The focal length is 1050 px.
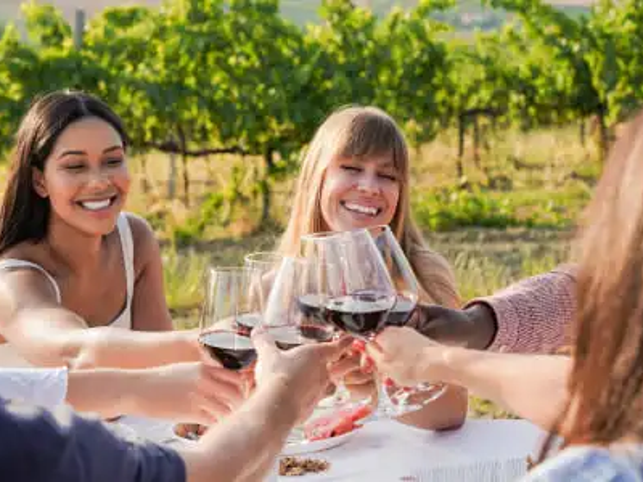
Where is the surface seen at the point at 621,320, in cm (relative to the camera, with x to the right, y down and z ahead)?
(32, 9, 114)

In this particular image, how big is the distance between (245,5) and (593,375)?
7.15 meters

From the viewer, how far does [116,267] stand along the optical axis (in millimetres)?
3446

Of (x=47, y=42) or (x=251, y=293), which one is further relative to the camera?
(x=47, y=42)

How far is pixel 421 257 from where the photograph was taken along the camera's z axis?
3290 millimetres

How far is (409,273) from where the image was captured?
2.01 m

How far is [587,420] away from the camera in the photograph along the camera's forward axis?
116cm

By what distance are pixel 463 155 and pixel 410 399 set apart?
8.81 m

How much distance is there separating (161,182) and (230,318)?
24.6 feet

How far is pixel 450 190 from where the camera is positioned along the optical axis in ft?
30.9

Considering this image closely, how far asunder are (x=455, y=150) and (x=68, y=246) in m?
7.31

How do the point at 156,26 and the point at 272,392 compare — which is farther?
the point at 156,26

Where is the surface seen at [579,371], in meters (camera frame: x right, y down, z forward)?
(0.29, 0.15, 1.19)

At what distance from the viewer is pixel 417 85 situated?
28.5 feet

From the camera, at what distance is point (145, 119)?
8.25 m

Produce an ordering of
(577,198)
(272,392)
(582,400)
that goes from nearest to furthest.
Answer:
(582,400), (272,392), (577,198)

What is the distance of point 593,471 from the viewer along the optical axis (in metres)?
1.13

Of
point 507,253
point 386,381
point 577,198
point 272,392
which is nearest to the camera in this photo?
point 272,392

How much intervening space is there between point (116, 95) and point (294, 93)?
1365 millimetres

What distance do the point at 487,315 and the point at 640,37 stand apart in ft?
24.9

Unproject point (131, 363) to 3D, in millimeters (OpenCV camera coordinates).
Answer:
(-490, 317, 2697)

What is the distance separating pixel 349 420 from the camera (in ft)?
7.44

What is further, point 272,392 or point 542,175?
point 542,175
